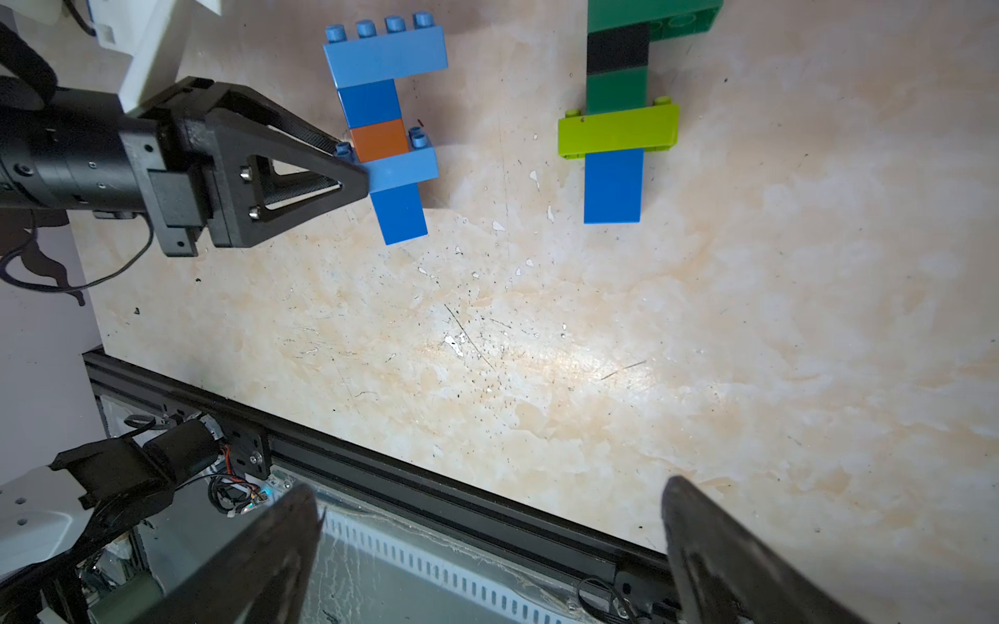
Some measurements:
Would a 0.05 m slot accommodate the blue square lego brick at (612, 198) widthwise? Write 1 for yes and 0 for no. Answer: 1
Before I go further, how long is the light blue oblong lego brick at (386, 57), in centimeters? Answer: approx. 6.5 cm
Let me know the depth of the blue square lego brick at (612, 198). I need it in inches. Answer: approx. 8.1 in
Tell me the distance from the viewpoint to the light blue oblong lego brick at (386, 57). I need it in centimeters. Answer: approx. 19.5 cm
